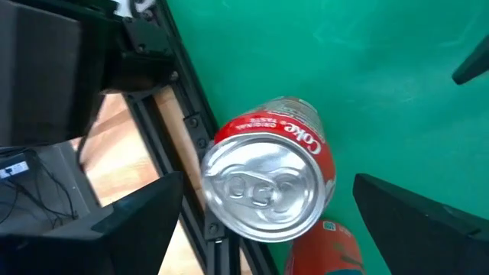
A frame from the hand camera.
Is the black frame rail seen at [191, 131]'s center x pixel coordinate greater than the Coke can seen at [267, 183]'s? No.
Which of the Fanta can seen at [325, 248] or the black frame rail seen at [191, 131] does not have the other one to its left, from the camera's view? The black frame rail.
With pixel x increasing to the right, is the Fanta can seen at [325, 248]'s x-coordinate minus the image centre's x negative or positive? Positive.
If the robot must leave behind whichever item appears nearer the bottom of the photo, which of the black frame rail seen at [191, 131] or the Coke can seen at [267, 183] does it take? The black frame rail.
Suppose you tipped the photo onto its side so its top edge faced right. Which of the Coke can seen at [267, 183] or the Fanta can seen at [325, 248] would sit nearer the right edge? The Coke can.
